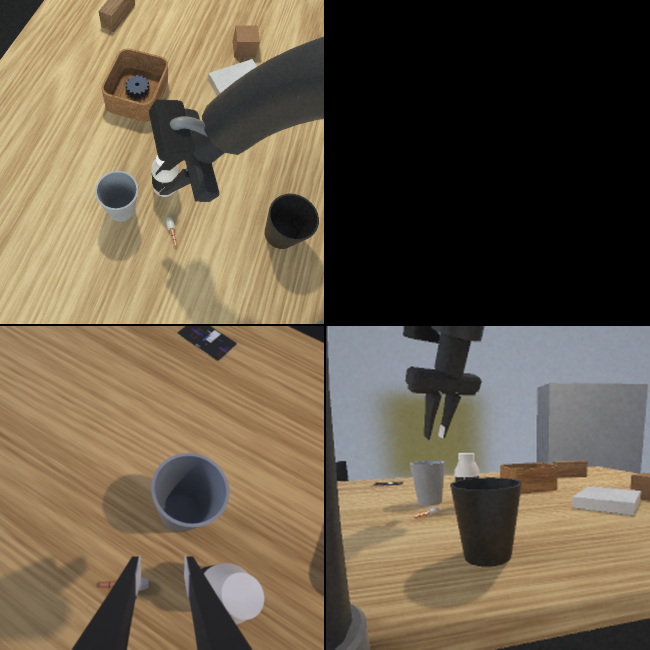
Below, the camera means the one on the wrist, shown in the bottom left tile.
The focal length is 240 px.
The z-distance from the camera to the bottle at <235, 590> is 16.8 centimeters.
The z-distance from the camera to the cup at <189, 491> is 28.6 centimeters.
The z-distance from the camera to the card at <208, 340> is 39.4 centimeters.
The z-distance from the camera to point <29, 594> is 25.6 centimeters.
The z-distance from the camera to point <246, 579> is 17.1 centimeters.
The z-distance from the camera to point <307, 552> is 28.2 centimeters.
